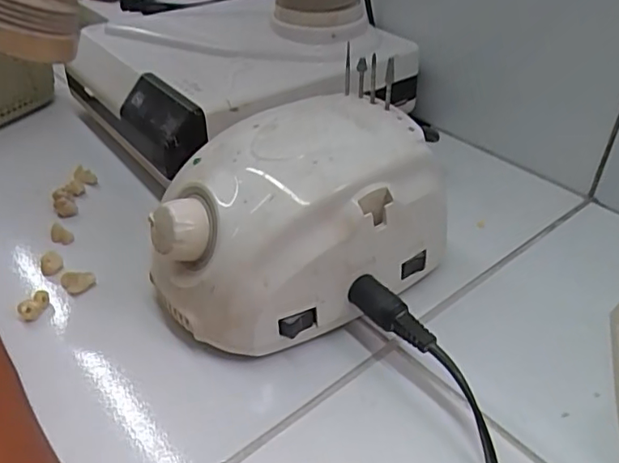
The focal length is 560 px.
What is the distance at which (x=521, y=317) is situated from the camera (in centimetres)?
29.0

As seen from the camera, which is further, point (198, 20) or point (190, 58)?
point (198, 20)

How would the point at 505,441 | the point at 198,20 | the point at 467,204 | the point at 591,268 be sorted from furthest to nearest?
the point at 198,20, the point at 467,204, the point at 591,268, the point at 505,441

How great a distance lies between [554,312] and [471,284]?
44mm

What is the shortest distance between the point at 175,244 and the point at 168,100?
0.142m

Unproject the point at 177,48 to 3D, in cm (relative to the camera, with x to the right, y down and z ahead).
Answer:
(-9.8, -13.5, 41.0)

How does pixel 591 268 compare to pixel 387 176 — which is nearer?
pixel 387 176

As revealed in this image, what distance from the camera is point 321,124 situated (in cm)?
27.7

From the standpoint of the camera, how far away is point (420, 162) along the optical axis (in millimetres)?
273

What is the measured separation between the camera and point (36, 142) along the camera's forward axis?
0.464 metres

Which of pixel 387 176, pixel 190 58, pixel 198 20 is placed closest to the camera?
pixel 387 176

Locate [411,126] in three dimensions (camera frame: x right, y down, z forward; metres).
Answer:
(0.052, -0.053, 0.282)

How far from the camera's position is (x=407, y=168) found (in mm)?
264

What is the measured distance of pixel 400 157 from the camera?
0.262 metres

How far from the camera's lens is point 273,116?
0.934 feet

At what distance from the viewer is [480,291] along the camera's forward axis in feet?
0.996

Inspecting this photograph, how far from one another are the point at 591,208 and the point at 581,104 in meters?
0.208

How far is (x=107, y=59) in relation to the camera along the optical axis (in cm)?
42.1

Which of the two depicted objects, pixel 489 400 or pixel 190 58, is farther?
pixel 190 58

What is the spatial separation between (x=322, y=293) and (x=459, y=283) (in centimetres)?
9.3

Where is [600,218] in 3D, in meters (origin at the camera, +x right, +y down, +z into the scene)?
(0.187, -0.008, 0.357)

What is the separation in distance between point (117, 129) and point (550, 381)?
0.314m

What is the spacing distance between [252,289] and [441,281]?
11.6 centimetres
